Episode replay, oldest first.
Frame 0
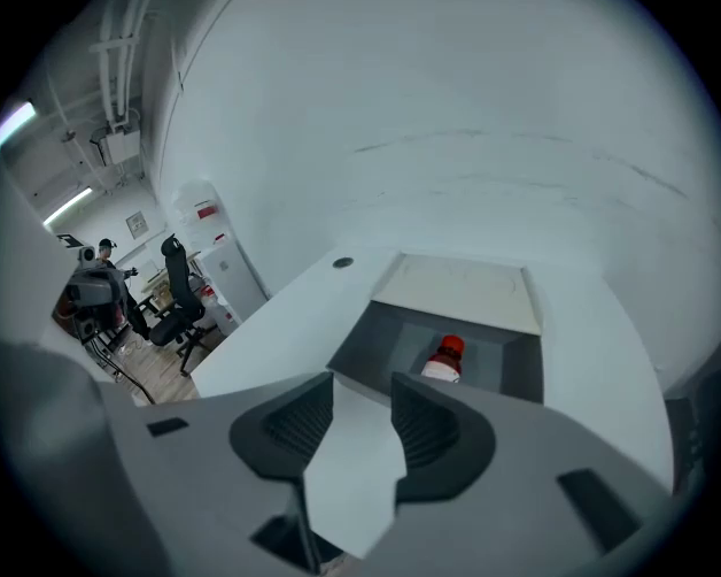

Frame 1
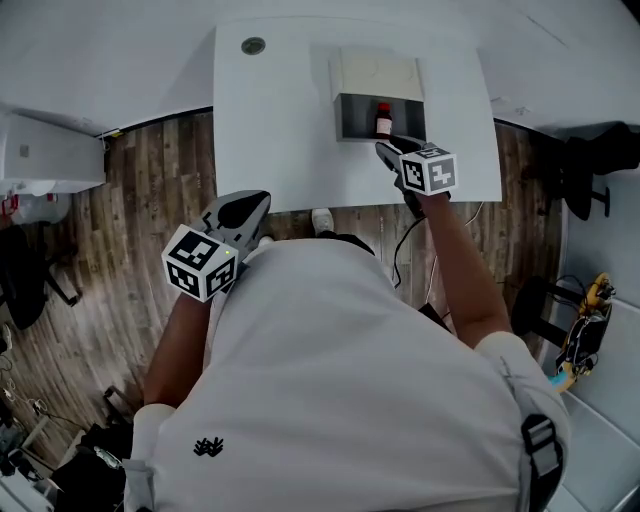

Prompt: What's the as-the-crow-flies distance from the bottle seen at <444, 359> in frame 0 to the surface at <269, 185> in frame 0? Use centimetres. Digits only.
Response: 80.2

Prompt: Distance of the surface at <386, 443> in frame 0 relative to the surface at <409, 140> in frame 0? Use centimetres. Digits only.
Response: 54.7

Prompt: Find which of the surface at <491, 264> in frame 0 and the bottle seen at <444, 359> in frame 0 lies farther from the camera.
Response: surface at <491, 264> in frame 0

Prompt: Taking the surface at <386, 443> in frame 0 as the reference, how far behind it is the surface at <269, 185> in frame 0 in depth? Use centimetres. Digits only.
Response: 44.9

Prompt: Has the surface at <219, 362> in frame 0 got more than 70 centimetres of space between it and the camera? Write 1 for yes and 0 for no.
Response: 0

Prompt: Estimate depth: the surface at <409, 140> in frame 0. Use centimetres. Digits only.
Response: 32.4

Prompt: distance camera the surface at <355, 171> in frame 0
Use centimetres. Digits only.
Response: 43.2

